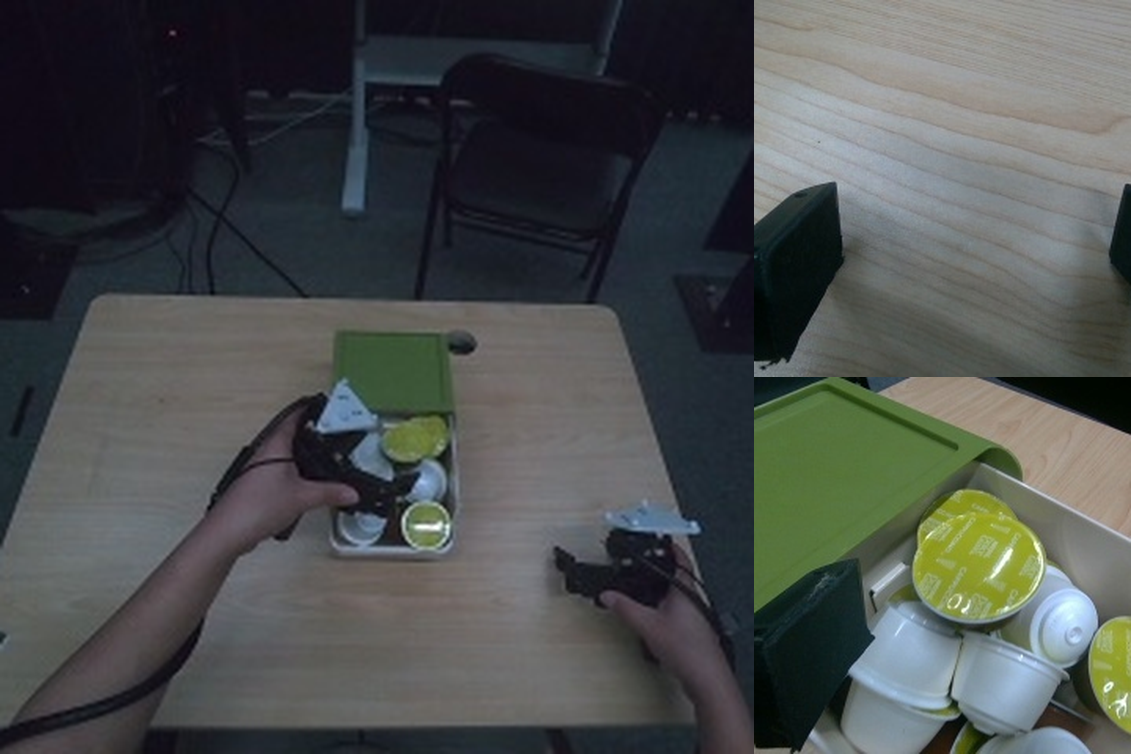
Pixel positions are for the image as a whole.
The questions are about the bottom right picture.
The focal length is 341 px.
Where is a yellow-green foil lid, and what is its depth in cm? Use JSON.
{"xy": [980, 567], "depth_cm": 13.2}
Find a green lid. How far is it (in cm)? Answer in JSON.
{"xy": [787, 501], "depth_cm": 14.1}
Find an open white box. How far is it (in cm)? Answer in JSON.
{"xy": [1125, 561], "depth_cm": 15.5}
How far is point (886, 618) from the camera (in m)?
0.136
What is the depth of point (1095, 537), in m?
0.158
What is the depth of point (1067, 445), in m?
0.389
